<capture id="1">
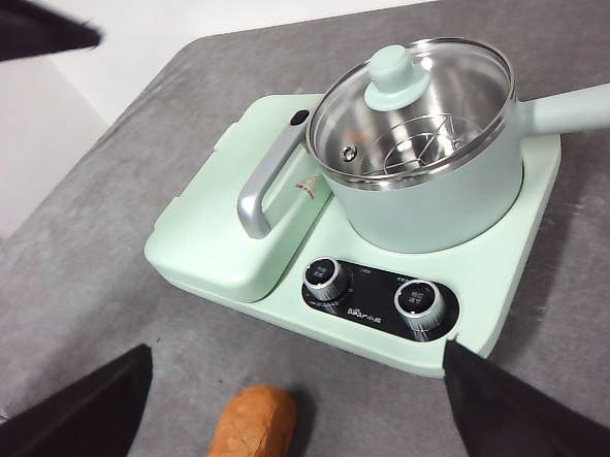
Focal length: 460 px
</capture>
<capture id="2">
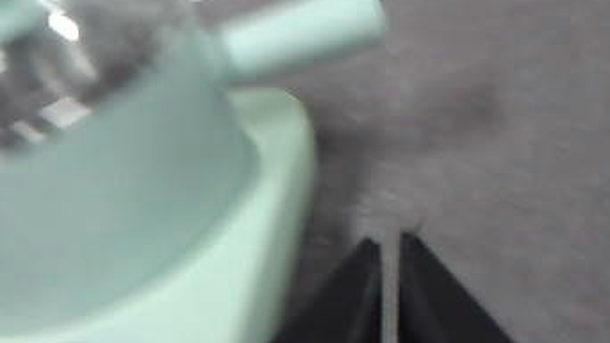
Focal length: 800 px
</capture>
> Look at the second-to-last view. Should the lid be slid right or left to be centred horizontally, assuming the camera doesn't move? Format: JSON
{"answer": "left"}
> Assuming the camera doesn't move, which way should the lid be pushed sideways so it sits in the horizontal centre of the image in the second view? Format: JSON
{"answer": "right"}
